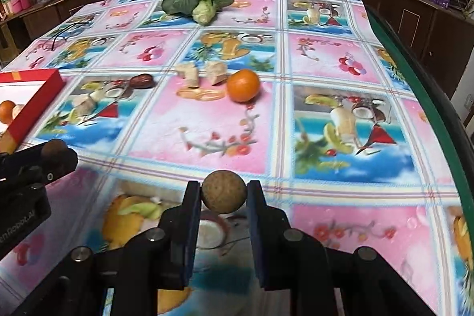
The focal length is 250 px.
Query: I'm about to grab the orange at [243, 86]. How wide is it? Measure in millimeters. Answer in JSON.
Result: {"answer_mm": 34}
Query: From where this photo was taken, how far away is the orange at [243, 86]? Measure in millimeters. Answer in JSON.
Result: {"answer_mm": 236}
